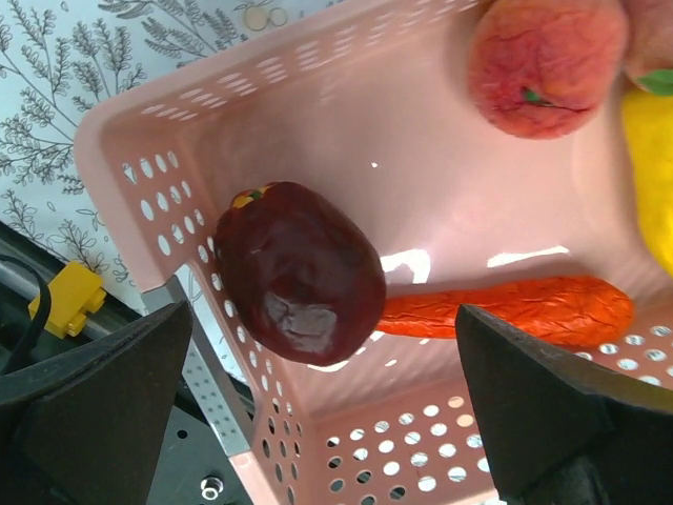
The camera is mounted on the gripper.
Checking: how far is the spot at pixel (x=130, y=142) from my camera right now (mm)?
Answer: 172
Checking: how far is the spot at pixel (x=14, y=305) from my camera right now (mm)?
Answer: 247
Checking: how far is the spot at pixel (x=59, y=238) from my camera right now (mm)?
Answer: 240
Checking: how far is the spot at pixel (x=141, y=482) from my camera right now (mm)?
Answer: 110
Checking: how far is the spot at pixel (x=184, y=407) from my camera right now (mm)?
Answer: 272
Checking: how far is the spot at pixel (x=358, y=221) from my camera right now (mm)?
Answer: 245
